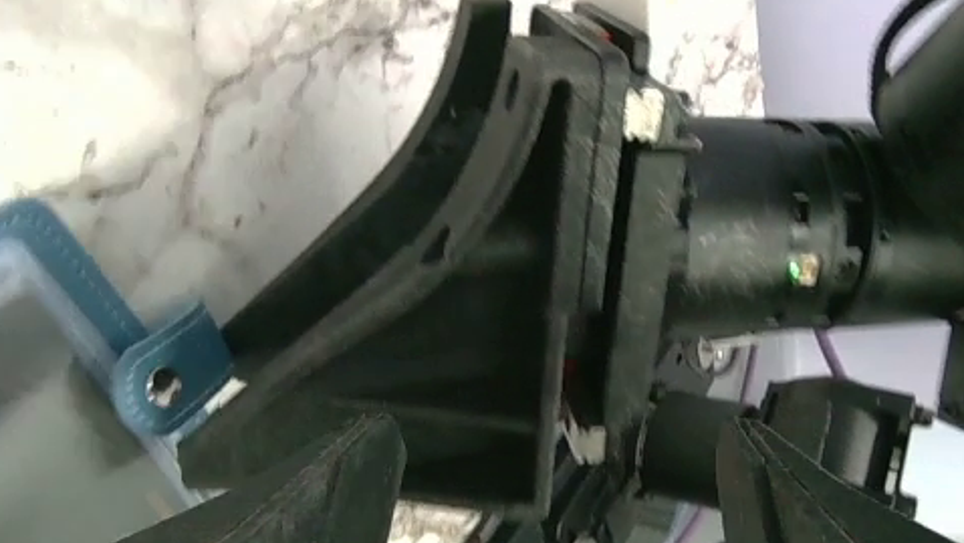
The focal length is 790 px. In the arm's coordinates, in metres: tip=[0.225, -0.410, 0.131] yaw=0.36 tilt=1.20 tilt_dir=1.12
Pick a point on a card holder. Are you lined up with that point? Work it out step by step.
Card holder: pixel (67, 402)
Going straight down, the gripper lands at: (398, 410)
Error right in the picture ≈ -0.025 m
Error up in the picture ≈ -0.002 m
Picture right, in the arm's axes = (cos(yaw), sin(yaw)) = (cos(0.36), sin(0.36)) = (0.936, 0.352)
Picture up, in the arm's axes = (-sin(yaw), cos(yaw)) = (-0.352, 0.936)
Move = error right · picture right + error up · picture up = -0.025 · (0.936, 0.352) + (-0.002) · (-0.352, 0.936) = (-0.023, -0.011) m
Target = tip + move = (0.225, -0.410) + (-0.023, -0.011) = (0.202, -0.421) m
Distance to move = √((-0.023)² + (-0.011)²) = 0.025 m
Lined up (within 0.02 m)? 0.025 ≥ 0.02, so no
